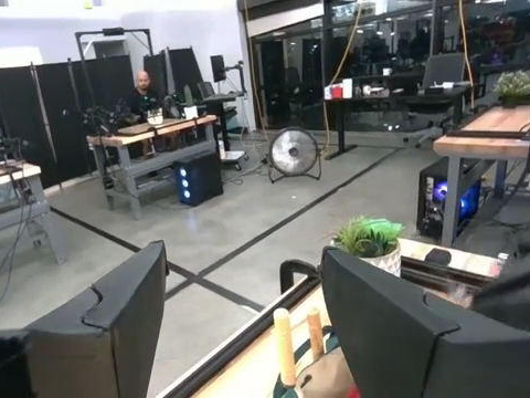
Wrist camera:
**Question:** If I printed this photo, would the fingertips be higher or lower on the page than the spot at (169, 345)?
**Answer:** In the photo, the fingertips appear higher than the spot at (169, 345).

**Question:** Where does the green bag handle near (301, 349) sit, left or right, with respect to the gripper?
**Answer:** That's right.

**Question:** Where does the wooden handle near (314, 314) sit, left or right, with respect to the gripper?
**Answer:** That's right.

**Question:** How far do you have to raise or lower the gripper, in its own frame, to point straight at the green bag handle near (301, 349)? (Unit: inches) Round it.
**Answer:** Go 12 inches down.

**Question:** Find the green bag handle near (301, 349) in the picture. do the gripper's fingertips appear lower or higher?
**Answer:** In the picture, the gripper's fingertips appear higher than the green bag handle near (301, 349).

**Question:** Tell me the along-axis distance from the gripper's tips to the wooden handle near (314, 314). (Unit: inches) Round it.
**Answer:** 11 inches along the approach axis.

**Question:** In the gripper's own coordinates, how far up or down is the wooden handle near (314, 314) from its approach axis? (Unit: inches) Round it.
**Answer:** Shift 9 inches down.

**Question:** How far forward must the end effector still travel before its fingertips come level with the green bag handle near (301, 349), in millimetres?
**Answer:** 292 millimetres.

